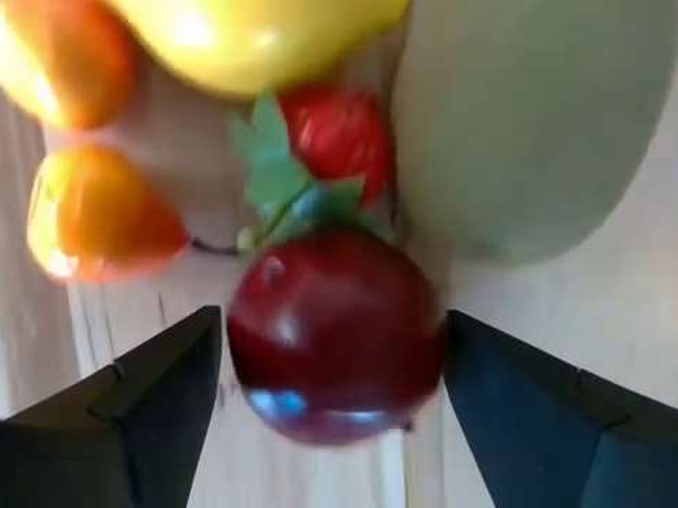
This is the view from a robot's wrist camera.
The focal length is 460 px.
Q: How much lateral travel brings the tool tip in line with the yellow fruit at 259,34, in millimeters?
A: 16 mm to the left
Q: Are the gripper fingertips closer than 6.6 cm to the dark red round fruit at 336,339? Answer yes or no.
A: yes
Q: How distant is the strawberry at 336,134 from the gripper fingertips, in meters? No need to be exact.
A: 0.05 m
